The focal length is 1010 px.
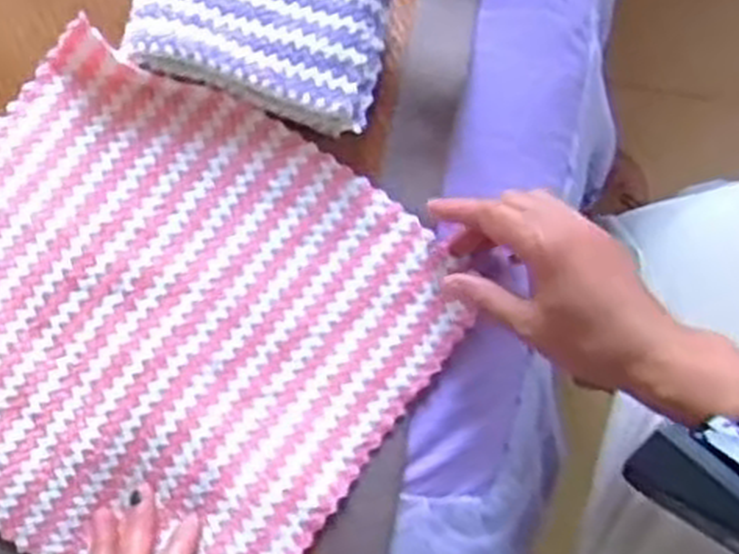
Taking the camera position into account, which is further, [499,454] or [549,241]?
[499,454]

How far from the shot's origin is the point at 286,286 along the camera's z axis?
58.8 cm

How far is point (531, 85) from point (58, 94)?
291 millimetres

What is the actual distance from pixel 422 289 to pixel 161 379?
0.161 m

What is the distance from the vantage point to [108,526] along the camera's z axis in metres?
0.561

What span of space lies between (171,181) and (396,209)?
134 millimetres

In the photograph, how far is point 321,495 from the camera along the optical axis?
1.838 ft

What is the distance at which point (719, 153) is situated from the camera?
1306mm

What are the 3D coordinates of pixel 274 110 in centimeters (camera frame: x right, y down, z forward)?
(-5.6, -9.8, 59.3)

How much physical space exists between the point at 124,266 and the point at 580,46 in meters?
0.332

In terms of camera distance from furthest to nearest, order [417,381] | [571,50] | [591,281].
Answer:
[571,50] → [417,381] → [591,281]

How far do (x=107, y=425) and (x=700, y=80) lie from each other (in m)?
0.961

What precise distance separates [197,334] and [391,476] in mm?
137

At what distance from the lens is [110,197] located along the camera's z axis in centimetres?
58.2

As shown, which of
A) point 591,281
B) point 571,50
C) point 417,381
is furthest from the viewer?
point 571,50

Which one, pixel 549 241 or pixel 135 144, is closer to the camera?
pixel 549 241

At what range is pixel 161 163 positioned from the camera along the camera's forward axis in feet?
1.939

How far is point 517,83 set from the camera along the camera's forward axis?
2.104 feet

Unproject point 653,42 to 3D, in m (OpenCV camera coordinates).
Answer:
(0.348, -0.290, 1.321)

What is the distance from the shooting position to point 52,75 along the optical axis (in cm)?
59.4

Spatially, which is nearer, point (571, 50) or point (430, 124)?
point (430, 124)

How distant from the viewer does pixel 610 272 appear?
0.542 metres

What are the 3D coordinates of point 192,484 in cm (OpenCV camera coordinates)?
(-9.9, 11.8, 56.0)
